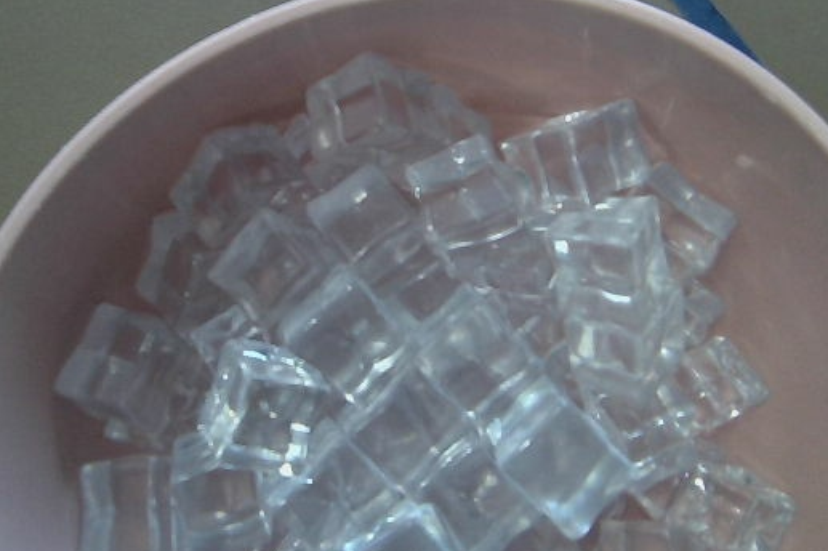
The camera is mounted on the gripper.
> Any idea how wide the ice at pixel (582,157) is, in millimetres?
26
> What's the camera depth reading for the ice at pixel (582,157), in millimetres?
173
